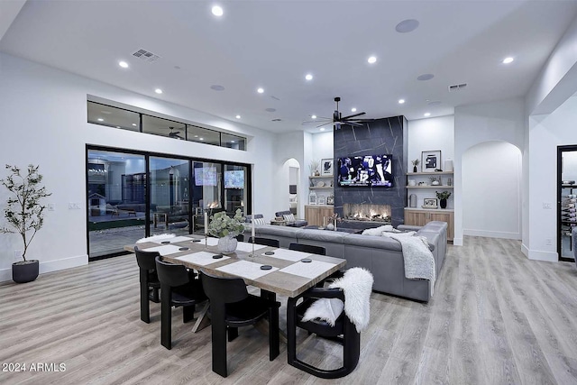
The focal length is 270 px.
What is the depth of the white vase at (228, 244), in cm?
297.7
